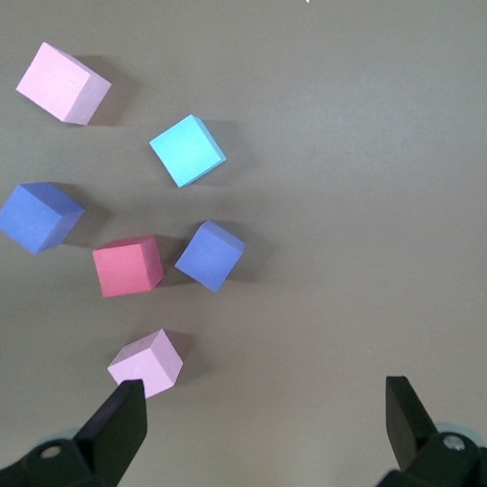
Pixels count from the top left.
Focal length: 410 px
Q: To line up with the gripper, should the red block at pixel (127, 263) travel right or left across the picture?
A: Right
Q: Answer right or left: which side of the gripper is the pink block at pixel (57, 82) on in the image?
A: Left
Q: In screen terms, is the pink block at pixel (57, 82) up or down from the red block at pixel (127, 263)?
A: Up
